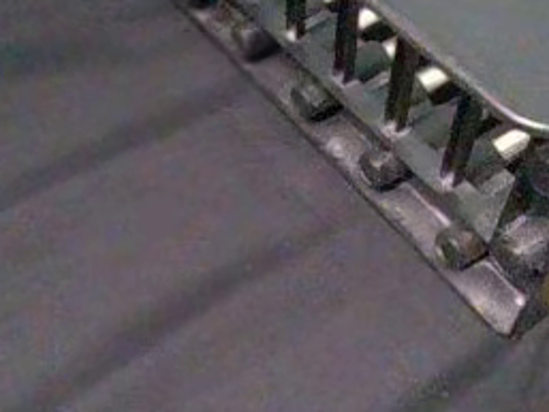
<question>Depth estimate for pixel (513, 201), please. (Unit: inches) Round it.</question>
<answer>7 inches</answer>
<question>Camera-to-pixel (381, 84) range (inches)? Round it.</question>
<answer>10 inches</answer>
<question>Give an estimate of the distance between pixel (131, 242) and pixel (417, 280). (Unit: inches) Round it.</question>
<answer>3 inches</answer>
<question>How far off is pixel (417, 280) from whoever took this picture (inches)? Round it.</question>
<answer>9 inches</answer>
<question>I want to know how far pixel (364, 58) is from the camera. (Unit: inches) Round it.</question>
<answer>10 inches</answer>
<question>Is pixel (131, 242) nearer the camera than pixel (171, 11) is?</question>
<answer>yep</answer>
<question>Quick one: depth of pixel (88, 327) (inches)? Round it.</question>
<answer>9 inches</answer>
